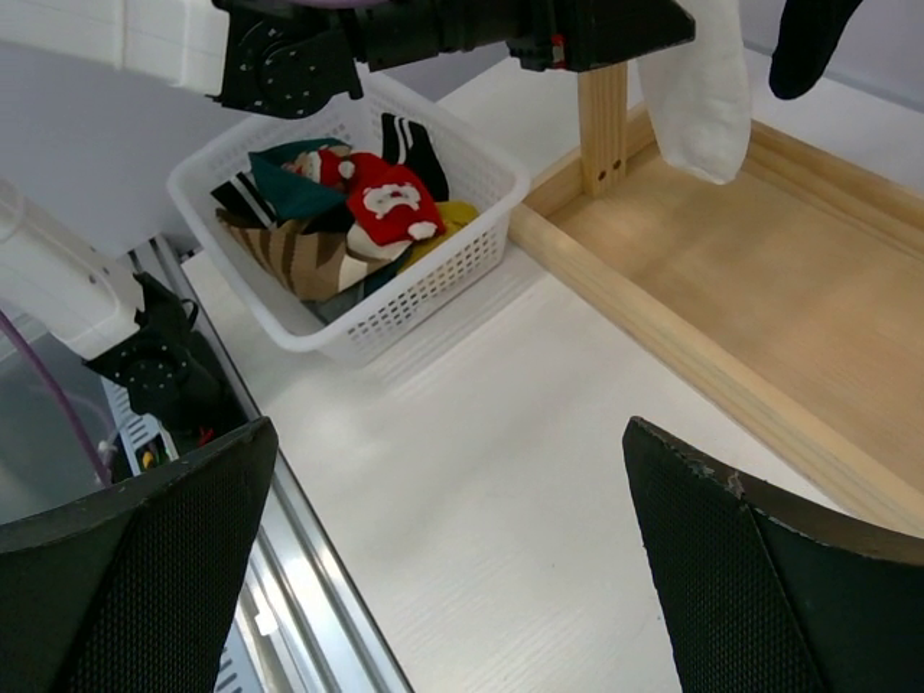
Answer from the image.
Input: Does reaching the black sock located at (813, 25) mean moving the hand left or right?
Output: right
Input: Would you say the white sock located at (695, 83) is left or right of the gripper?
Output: right
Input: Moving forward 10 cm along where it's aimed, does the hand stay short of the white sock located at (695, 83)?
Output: yes
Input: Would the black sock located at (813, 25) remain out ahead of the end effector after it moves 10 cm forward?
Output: yes
